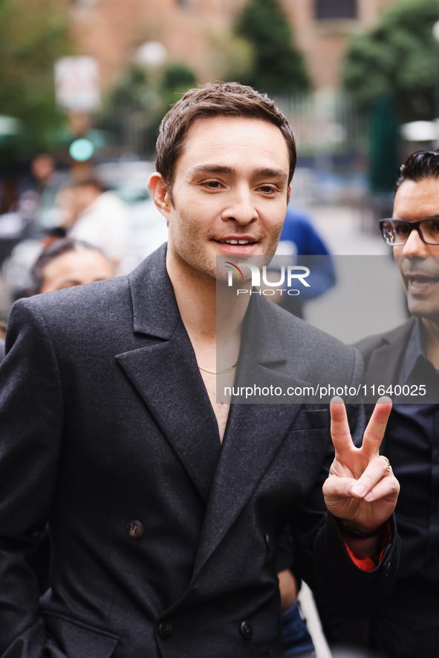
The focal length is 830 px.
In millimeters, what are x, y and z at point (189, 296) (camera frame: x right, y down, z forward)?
(-83, -91, 2307)

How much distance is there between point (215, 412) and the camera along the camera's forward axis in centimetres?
229

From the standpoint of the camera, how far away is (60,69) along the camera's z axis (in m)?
13.2

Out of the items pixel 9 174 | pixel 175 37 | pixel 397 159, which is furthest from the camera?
pixel 175 37

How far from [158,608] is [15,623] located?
0.36m

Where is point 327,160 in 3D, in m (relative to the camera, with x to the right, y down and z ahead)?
(4.35, -6.81, 33.41)

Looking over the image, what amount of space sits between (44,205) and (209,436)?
9.54 meters

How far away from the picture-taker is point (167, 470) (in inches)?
84.7

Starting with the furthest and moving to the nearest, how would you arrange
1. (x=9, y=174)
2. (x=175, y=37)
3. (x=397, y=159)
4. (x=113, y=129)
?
(x=175, y=37)
(x=113, y=129)
(x=9, y=174)
(x=397, y=159)

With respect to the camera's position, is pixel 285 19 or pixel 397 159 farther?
pixel 285 19

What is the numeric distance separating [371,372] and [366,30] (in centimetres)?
4846

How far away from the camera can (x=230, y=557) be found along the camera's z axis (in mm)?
2178

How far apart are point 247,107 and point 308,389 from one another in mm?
773

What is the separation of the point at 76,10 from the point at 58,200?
124 ft

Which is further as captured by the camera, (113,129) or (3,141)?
(113,129)

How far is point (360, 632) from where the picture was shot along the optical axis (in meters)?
2.63

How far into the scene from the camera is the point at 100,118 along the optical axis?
118 feet

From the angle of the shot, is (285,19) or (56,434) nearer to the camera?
(56,434)

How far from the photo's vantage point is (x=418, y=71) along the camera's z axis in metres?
39.9

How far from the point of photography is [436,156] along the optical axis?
2.36 metres

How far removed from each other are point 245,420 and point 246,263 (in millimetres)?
427

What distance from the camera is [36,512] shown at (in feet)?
7.13

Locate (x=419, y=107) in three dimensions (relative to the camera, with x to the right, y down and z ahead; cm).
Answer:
(987, -1094, 4084)
